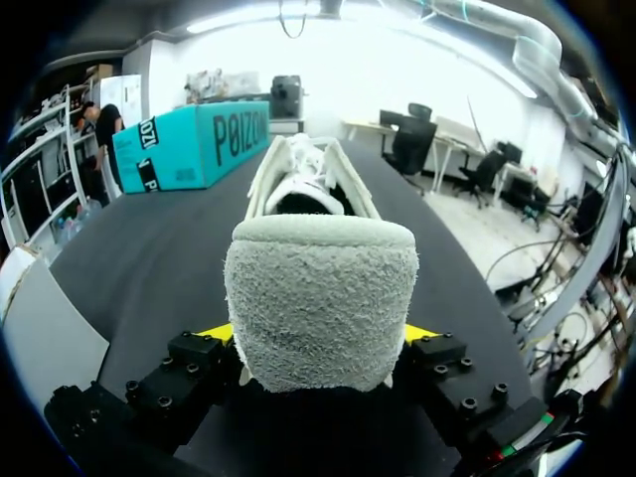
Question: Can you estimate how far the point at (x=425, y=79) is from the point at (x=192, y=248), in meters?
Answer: They're about 3.6 metres apart.

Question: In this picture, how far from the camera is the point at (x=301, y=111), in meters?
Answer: Looks like 2.4 metres.

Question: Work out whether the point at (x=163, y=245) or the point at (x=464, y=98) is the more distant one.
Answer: The point at (x=464, y=98) is the more distant one.

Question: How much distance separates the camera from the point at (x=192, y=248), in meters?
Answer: It's 0.2 metres away.

